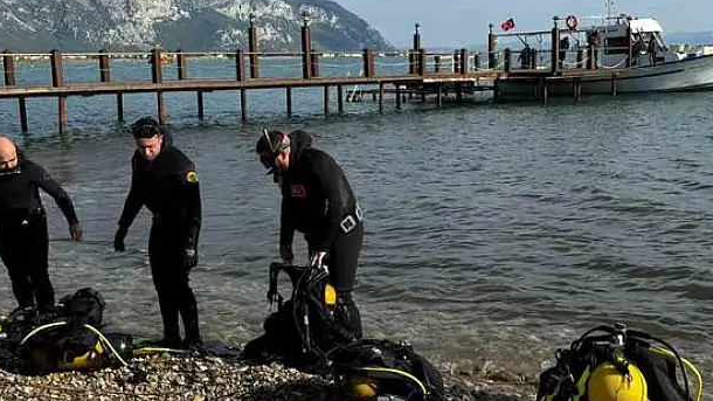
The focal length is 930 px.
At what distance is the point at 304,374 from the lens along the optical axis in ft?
21.8

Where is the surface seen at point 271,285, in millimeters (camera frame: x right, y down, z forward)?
(-623, 633, 6904)

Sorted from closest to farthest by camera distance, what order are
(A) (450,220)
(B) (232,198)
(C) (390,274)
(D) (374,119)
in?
(C) (390,274) → (A) (450,220) → (B) (232,198) → (D) (374,119)

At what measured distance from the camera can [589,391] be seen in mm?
4360

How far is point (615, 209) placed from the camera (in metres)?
15.5

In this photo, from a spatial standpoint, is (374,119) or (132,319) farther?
(374,119)

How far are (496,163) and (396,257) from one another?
33.7ft

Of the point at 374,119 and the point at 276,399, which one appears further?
the point at 374,119

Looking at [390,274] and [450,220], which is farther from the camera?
[450,220]

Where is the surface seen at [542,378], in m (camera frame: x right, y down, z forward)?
(0.99, 0.95, 4.86)

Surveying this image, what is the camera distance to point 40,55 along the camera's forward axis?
1082 inches

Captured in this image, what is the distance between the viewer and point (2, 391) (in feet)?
21.1

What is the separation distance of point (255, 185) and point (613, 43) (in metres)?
27.1

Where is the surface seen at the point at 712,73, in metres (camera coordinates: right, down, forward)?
(16.58, -5.94, 42.48)

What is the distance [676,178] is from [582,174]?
6.44 ft

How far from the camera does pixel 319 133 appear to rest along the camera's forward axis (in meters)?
31.8

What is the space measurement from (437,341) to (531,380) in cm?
133

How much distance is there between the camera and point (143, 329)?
9.40m

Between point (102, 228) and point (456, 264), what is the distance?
612 cm

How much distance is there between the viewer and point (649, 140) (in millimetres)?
25984

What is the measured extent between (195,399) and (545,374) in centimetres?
257

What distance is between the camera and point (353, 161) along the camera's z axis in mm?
24051

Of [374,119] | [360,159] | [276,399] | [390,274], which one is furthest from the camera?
[374,119]
